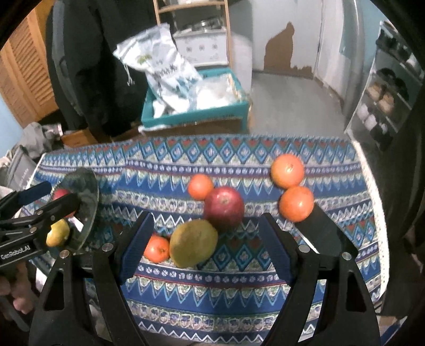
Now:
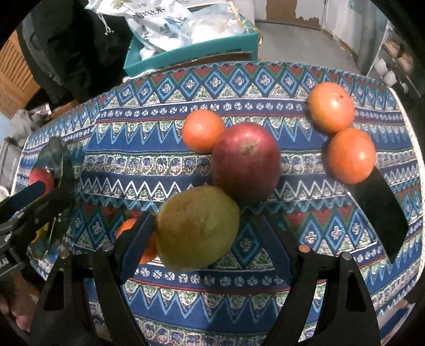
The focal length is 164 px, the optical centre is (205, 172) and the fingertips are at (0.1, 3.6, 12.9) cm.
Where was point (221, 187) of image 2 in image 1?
[208, 221]
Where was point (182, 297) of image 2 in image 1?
[180, 289]
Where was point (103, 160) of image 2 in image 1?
[131, 196]
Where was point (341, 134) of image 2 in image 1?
[289, 191]
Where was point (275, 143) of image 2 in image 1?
[242, 198]
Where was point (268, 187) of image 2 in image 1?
[236, 223]
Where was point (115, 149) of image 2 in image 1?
[141, 190]
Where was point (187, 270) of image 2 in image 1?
[185, 270]
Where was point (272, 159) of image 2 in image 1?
[238, 208]
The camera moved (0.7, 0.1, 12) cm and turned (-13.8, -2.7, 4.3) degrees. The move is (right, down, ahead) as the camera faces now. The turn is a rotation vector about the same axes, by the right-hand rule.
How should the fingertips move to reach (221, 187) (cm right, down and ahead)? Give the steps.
Same point in image 1: (208, 221)
Lens distortion: small
Without the rotation = (208, 221) rotated by (13.8, 2.7, -4.3) degrees = (218, 180)
Disparity in y = 180 − 187 = -7 px, too small to triangulate
Depth ≈ 14.0 cm
Right of the camera = (x − centre x) × depth / focal length = (221 − 205) × 14.0 / 164 = 1.4 cm
Down from the camera = (y − centre y) × depth / focal length = (187 − 172) × 14.0 / 164 = 1.3 cm
From the fingertips = (right, down, depth) − fingertips = (1.4, 1.3, 14.0) − (0.1, 3.6, 12.9) = (1.3, -2.3, 1.1) cm
Is that point where the fingertips would close? no
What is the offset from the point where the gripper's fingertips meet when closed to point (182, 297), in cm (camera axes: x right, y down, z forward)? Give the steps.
Same point in image 1: (180, 289)
Lens distortion: significant, but it mostly cancels in the depth
Without the rotation = (180, 289) rotated by (13.8, 2.7, -4.3) degrees = (197, 238)
Disparity in y = 238 − 297 = -59 px
Pixels from centre = 238 − 172 = 66 px
Depth = (focal length × move down − pixels from centre × move ahead) / disparity = (164 × 0.1 − 66 × 12) / (-59) = (16.4 − 792) / (-59) = -775.6 / (-59) = 13.1 cm
Right of the camera ≈ -2.4 cm
Down from the camera ≈ 12.8 cm
From the fingertips = (right, down, depth) − fingertips = (-2.4, 12.8, 13.1) − (0.1, 3.6, 12.9) = (-2.5, 9.2, 0.2) cm
Is that point where the fingertips would close? no
